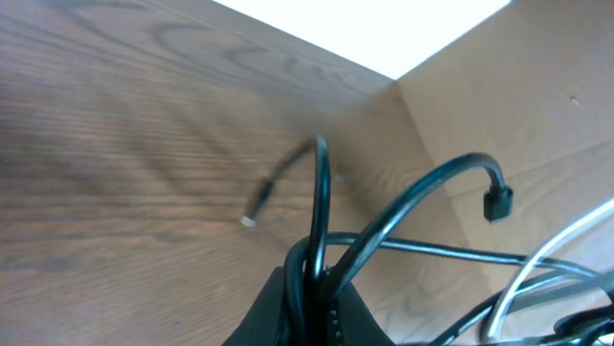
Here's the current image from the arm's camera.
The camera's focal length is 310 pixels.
(1) depth of the point at (400,87)
Solution: About 39.3 inches.
(2) How far back from the lens is the point at (601,158)?
Solution: About 27.7 inches.
(3) Is the point at (162,84) nearer than 30 inches to the camera or not?
Solution: Yes.
(4) Looking at this photo, what's the depth of the point at (298,260)?
Solution: About 3.4 inches.
(5) The point at (400,87) is how far from the point at (162,84)?
Solution: About 32.0 inches.
(6) Find how much deeper the point at (448,204) is than the point at (158,300) in this image.
Solution: About 25.3 inches.
(7) Is the point at (587,150) nearer than 50 inches to the camera or not?
Solution: Yes.
